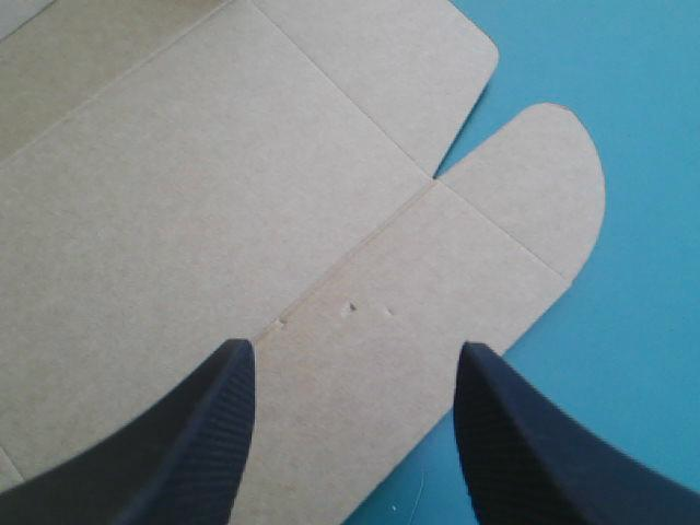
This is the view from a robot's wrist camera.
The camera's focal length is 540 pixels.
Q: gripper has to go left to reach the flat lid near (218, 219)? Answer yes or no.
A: yes
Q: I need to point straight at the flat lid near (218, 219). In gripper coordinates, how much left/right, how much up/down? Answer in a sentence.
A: It's 7.8 cm left and 2.8 cm down in the gripper's frame.
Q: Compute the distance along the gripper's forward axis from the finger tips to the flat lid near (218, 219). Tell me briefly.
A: Roughly 19.5 cm ahead of the tips.
